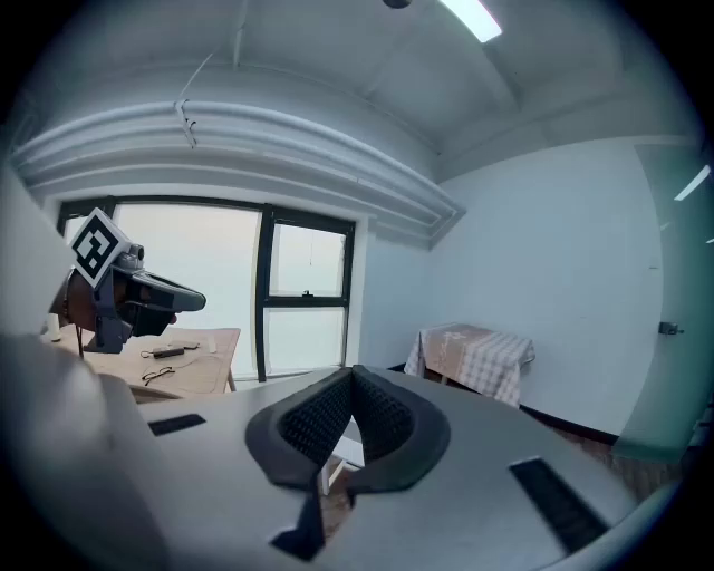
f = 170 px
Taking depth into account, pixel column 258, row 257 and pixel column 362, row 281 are 3 feet apart.
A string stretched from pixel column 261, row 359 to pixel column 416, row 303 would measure 6 feet.
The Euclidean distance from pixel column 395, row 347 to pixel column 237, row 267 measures 6 feet.
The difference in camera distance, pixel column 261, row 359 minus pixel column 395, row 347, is -2 feet.
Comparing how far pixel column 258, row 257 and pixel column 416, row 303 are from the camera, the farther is pixel column 416, row 303.
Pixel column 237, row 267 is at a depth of 4 feet.
